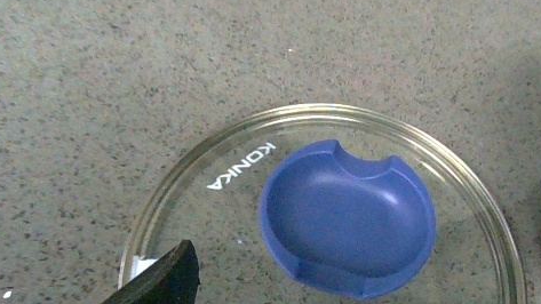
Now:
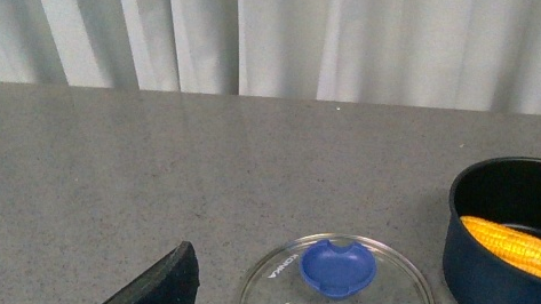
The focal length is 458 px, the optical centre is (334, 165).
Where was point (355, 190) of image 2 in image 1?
[403, 22]
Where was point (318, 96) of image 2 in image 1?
out of view
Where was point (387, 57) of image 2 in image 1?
out of view
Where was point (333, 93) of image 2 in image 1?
out of view
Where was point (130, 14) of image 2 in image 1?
out of view
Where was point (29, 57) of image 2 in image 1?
out of view
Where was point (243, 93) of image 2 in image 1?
out of view
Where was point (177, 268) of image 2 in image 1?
on the gripper
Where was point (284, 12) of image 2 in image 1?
out of view
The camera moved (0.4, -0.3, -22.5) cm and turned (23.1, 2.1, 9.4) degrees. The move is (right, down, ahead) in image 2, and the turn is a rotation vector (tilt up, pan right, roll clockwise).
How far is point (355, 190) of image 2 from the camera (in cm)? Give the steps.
In image 1: (403, 22)
Lens distortion: small
Corrected for the turn = (403, 22) rotated by (-23.1, -2.1, -9.4) degrees = (375, 203)
Disparity in x = 375 - 355 = 20 px
Pixels from centre = 375 - 334 = 41 px
Depth = (focal length · move right - pixels from centre · move ahead) / disparity = (458 · 0.4 - 41 · (-22.5)) / 20 = (183.2 - (-922.5)) / 20 = 1105.7 / 20 = 55.3 cm
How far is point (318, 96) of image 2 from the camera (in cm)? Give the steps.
In image 1: out of view, so can't triangulate
Depth ≈ 75.2 cm
